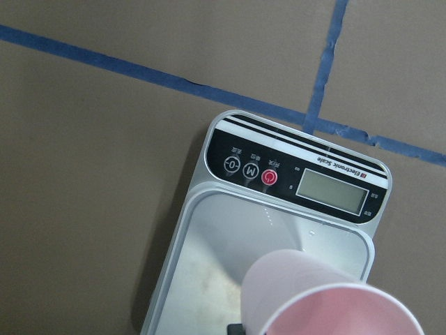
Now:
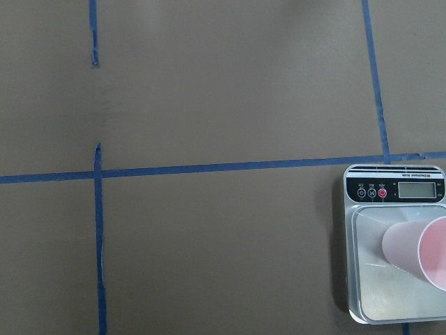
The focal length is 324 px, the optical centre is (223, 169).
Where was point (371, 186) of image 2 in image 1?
[254, 159]
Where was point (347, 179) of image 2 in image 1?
[215, 131]
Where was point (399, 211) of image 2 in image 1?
[282, 218]
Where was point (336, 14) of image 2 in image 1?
out of view
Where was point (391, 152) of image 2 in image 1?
[321, 114]
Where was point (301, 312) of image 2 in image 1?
[65, 318]
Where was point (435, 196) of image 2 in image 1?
[358, 212]
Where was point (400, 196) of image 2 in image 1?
[298, 193]
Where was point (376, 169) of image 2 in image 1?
[276, 132]
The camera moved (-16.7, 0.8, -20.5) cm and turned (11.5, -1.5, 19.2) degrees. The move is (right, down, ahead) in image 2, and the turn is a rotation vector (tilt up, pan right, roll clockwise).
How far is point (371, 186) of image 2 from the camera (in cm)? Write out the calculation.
Match in image 1: (254, 159)
Lens distortion: small
With the camera's turn undone = (254, 159) rotated by (-11.5, 1.5, -19.2) degrees = (269, 212)
Parallax in x = 269 - 371 = -102 px
Pixels from centre = 269 - 223 = 46 px
Depth = (focal length · move right - pixels from centre · move ahead) / parallax = (324 · (-16.7) - 46 · (-20.5)) / (-102) = (-5410.8 - (-943)) / (-102) = -4467.8 / (-102) = 43.8 cm
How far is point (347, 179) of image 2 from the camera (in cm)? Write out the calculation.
Match in image 1: (215, 131)
Lens distortion: small
With the camera's turn undone = (215, 131) rotated by (-11.5, 1.5, -19.2) degrees = (222, 198)
Parallax in x = 222 - 347 = -125 px
Pixels from centre = 222 - 223 = -1 px
Depth = (focal length · move right - pixels from centre · move ahead) / parallax = (324 · (-16.7) - (-1) · (-20.5)) / (-125) = (-5410.8 - 20.5) / (-125) = -5431.3 / (-125) = 43.5 cm
